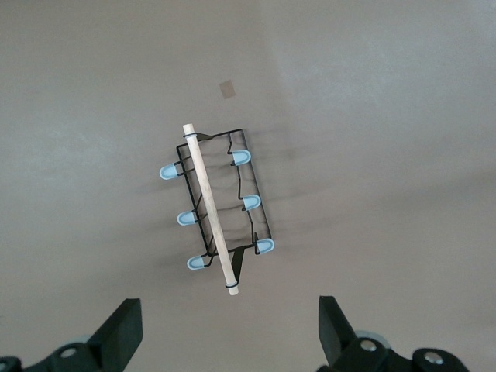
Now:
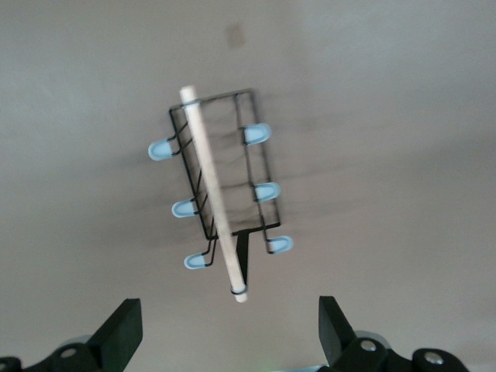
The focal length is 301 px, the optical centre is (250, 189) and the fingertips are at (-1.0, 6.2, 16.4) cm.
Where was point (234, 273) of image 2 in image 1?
[227, 269]
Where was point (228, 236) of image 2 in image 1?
[221, 237]
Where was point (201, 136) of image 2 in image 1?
[199, 158]
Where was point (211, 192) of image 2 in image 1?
[206, 201]
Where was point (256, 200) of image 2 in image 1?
[244, 210]
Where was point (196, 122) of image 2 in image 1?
[194, 148]
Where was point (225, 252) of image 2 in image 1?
[219, 250]
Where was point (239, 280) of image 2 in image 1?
[232, 275]
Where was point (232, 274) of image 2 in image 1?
[225, 270]
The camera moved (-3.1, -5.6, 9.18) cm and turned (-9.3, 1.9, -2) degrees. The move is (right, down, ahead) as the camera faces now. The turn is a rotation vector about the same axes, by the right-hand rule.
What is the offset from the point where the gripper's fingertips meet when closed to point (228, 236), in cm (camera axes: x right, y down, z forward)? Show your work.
In image 1: (221, 237)
Lens distortion: small
Without the rotation = (221, 237) rotated by (9.3, -1.9, 2) degrees = (210, 187)
Disparity in y = 187 - 236 = -49 px
Pixels from centre = 187 - 189 = -2 px
Depth = (focal length * move down - pixels from centre * move ahead) / disparity = (301 * (-5.6) - (-2) * 9.18) / (-49) = (-1685.6 - (-18.36)) / (-49) = -1667.24 / (-49) = 34.0 cm
Right of the camera = (x - centre x) * depth / focal length = (228 - 250) * 34.0 / 301 = -2.5 cm
Down from the camera = (y - centre y) * depth / focal length = (236 - 189) * 34.0 / 301 = 5.3 cm
Offset = (right, down, depth) - fingertips = (-2.5, 5.3, 34.0) - (-1.0, 6.2, 16.4) = (-1.5, -0.9, 17.6) cm
Is that point where the fingertips would close? no
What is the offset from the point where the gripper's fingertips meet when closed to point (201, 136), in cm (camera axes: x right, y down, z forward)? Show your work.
In image 1: (199, 158)
Lens distortion: small
Without the rotation = (199, 158) rotated by (9.3, -1.9, 2) degrees = (189, 105)
Disparity in y = 105 - 136 = -31 px
Pixels from centre = 105 - 189 = -84 px
Depth = (focal length * move down - pixels from centre * move ahead) / disparity = (301 * (-5.6) - (-84) * 9.18) / (-31) = (-1685.6 - (-771.12)) / (-31) = -914.48 / (-31) = 29.5 cm
Right of the camera = (x - centre x) * depth / focal length = (201 - 250) * 29.5 / 301 = -4.8 cm
Down from the camera = (y - centre y) * depth / focal length = (136 - 189) * 29.5 / 301 = -5.2 cm
Offset = (right, down, depth) - fingertips = (-4.8, -5.2, 29.5) - (-1.0, 6.2, 16.4) = (-3.8, -11.4, 13.1) cm
Is that point where the fingertips would close? no
